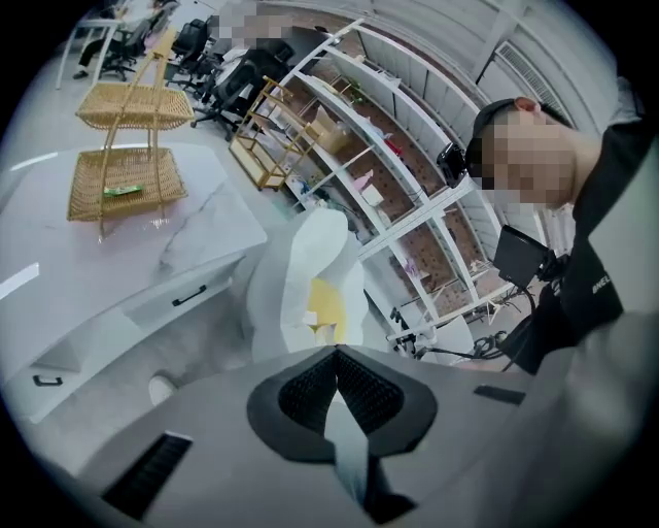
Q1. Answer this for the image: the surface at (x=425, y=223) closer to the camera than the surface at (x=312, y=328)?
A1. no

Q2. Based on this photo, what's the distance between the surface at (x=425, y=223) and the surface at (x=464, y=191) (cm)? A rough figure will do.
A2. around 75cm

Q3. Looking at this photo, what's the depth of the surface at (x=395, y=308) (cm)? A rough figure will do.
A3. around 170cm

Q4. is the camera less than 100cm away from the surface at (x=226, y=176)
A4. yes

